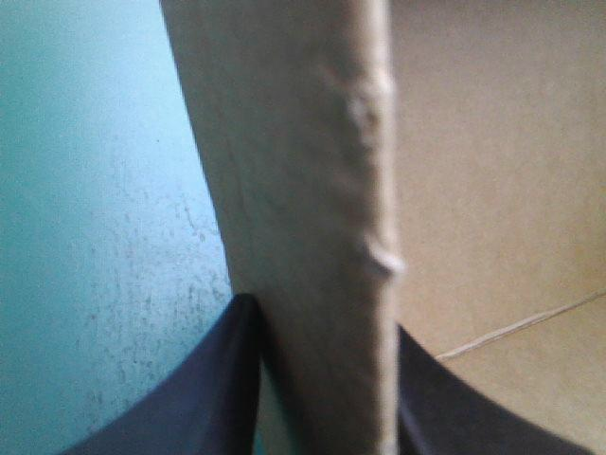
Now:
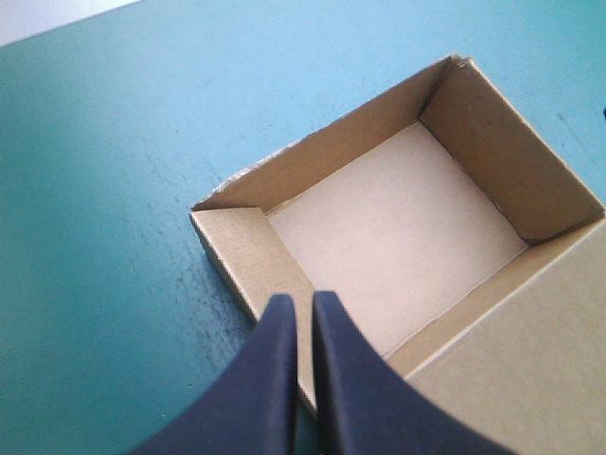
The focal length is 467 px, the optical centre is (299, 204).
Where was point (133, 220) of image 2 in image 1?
[66, 227]
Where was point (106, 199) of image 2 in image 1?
[43, 192]
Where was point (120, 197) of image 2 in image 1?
[61, 195]
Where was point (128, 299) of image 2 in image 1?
[20, 323]
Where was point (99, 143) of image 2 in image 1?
[62, 125]
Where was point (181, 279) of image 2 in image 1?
[96, 318]
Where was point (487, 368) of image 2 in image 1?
out of view
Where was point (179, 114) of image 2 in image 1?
[167, 123]
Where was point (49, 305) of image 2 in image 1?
out of view
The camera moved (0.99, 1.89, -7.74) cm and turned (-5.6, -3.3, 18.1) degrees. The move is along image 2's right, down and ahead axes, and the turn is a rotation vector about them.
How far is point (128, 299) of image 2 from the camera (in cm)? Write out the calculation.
In image 1: (20, 323)
Lens distortion: small
Without the rotation = (20, 323) rotated by (5.6, 3.3, -18.1) degrees = (102, 345)
Parallax in y = 345 - 299 = 46 px
Pixels from centre = 345 - 204 = 141 px
Depth = (focal length * move down - pixels from centre * move ahead) / parallax = (467 * 1.89 - 141 * (-7.74)) / 46 = (882.63 - (-1091.34)) / 46 = 1973.97 / 46 = 42.9 cm
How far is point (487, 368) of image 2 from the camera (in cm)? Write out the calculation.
In image 1: out of view, so can't triangulate
Estimated depth ≈ 33.7 cm
